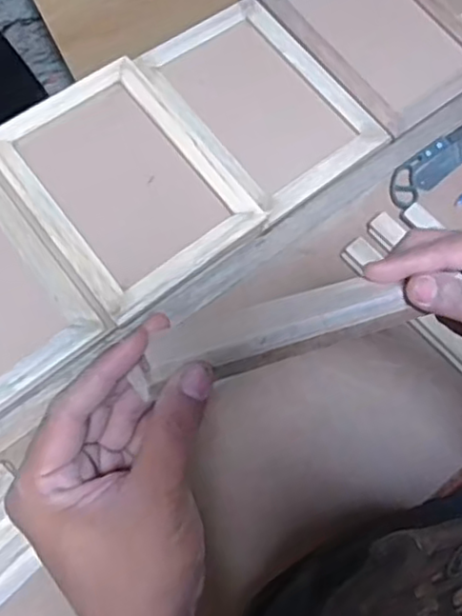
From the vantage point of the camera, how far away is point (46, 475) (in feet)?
1.011

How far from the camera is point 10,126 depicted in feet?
2.693

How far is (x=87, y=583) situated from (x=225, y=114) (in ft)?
2.130

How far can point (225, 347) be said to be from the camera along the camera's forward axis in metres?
0.325

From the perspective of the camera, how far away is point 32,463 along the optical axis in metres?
0.308

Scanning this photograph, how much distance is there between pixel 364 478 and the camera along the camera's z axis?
696mm

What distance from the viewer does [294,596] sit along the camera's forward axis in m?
0.481

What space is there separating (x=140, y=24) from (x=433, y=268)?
0.860 metres

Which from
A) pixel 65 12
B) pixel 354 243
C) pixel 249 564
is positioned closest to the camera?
pixel 249 564

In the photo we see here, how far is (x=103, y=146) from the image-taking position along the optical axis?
2.632ft

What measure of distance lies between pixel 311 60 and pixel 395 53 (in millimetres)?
118

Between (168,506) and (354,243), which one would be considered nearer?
(168,506)

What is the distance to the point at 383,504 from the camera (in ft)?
2.252

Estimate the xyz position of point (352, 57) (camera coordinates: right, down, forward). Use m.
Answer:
(0.167, -0.344, 0.842)

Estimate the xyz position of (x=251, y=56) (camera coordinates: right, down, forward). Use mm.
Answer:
(29, -344, 854)

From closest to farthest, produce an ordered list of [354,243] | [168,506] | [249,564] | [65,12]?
[168,506] → [249,564] → [354,243] → [65,12]

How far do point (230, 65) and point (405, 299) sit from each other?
1.941ft

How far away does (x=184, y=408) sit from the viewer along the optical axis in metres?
0.311

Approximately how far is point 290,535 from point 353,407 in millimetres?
146

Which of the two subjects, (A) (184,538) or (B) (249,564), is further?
(B) (249,564)

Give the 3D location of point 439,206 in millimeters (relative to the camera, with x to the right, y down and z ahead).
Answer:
(265, -130, 783)

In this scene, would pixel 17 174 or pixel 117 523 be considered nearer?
pixel 117 523

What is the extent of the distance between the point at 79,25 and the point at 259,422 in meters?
0.681
